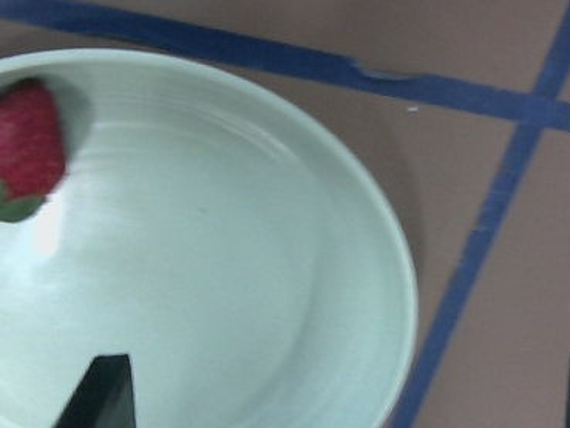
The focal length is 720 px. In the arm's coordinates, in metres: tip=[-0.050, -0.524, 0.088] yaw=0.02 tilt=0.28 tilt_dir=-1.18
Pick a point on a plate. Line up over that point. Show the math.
Plate: pixel (213, 240)
Where the gripper would land: (311, 202)
Gap right in the image ~ -0.032 m
Gap up in the image ~ -0.014 m
Image right, in the arm's axes = (cos(yaw), sin(yaw)) = (cos(0.02), sin(0.02)) = (1.000, 0.020)
Image up, in the arm's axes = (-sin(yaw), cos(yaw)) = (-0.020, 1.000)
Move = gap right * image right + gap up * image up = -0.032 * (1.000, 0.020) + (-0.014) * (-0.020, 1.000) = (-0.032, -0.015) m
New position = tip + move = (-0.050, -0.524) + (-0.032, -0.015) = (-0.082, -0.539) m
Length of the move = sqrt((-0.032)**2 + (-0.015)**2) = 0.035 m
Already lined up (within 0.02 m)? 0.035 >= 0.02, so no
